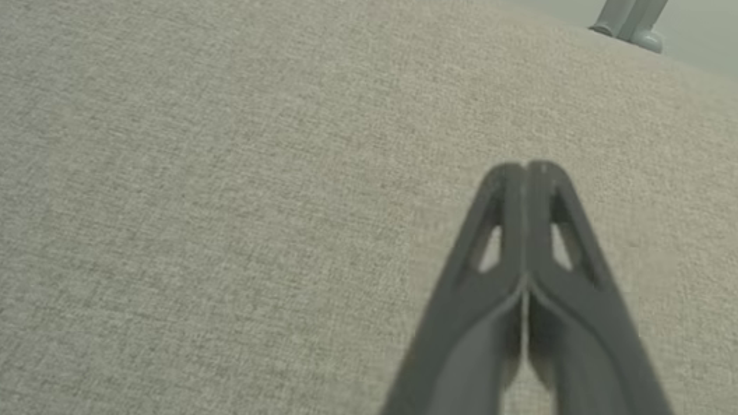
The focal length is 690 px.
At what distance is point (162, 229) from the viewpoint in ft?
0.782

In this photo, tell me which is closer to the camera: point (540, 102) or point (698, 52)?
point (540, 102)

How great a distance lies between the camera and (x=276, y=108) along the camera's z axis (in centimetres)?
29.0

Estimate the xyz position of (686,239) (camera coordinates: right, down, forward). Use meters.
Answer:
(0.141, 0.015, 0.285)

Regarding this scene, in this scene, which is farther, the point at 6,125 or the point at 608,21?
the point at 608,21

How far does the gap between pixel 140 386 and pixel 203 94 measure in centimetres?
12.6

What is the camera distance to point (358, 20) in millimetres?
357

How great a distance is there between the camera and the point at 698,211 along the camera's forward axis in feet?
0.987

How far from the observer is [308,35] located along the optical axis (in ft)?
1.092

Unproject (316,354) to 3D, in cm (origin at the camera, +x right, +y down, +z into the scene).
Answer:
(-1.4, 4.4, 21.8)

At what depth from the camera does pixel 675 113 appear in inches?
14.37

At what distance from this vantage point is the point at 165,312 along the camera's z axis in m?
0.219

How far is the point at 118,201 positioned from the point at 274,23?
0.437 ft

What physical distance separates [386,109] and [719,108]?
22.5cm

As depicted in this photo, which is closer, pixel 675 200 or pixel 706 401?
pixel 706 401

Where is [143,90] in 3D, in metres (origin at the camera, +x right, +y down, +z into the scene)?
(-0.086, -0.047, 0.283)

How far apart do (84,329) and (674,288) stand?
0.207 metres

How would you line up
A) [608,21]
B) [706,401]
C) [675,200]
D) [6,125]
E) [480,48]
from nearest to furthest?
[706,401], [6,125], [675,200], [480,48], [608,21]

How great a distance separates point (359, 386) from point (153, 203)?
0.093 m

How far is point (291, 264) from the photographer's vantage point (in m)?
0.238

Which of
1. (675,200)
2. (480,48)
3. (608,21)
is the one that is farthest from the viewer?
(608,21)

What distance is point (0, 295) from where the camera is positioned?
21.4 cm
